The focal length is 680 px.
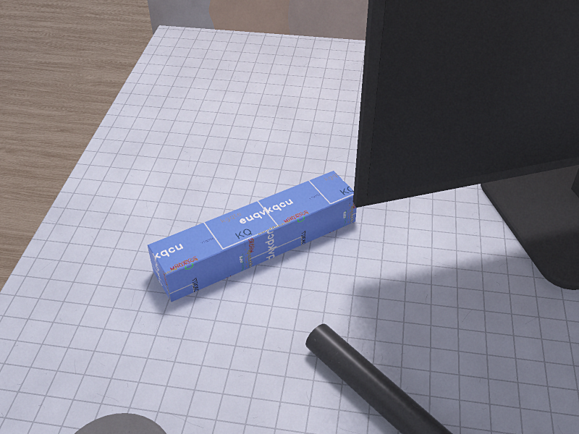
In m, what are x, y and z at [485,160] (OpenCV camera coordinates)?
(0.167, -0.049, 0.584)

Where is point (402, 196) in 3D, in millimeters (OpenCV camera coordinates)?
(98, -18, 588)

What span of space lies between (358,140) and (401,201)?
17.8cm

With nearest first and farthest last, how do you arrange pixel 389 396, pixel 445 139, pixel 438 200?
pixel 389 396
pixel 445 139
pixel 438 200

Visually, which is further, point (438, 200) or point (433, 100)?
point (438, 200)

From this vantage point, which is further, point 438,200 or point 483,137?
point 438,200

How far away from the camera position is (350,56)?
0.90 m

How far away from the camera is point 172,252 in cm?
60.1

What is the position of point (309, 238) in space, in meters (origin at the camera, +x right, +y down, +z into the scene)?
(0.019, 0.021, 0.657)

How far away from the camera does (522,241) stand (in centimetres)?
64.9

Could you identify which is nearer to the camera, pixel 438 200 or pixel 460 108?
pixel 460 108

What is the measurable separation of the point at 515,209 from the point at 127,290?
38.3 cm

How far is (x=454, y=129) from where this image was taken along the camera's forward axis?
550mm

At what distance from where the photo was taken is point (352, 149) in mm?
763

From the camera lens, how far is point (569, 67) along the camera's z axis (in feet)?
1.76

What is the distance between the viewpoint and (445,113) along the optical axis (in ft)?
1.76

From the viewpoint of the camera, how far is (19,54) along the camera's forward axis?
8.667 feet

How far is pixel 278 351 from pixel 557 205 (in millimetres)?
322

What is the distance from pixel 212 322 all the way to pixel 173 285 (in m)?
0.05

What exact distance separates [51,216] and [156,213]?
10.6cm

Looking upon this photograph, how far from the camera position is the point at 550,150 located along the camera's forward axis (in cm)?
59.6

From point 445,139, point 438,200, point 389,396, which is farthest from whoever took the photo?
point 438,200

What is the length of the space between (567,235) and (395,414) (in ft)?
0.88
